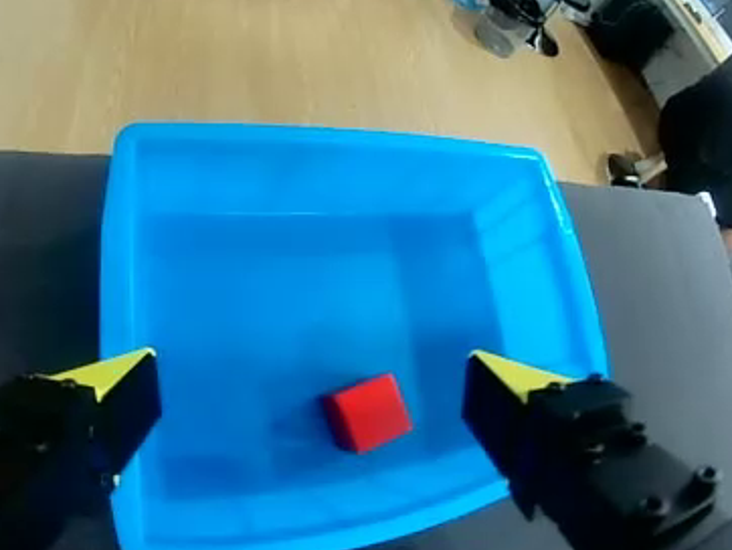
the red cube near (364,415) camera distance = 18.5 cm
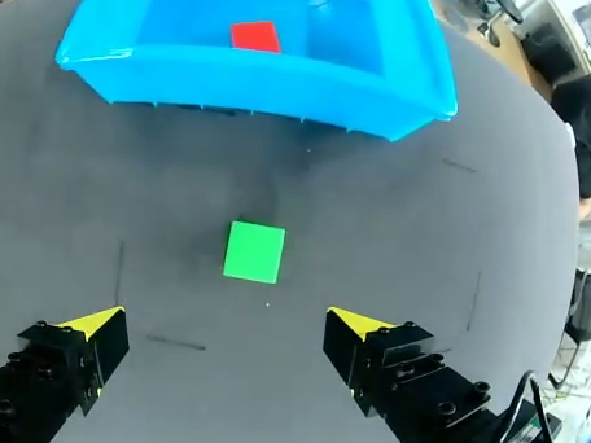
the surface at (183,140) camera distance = 16.6 cm
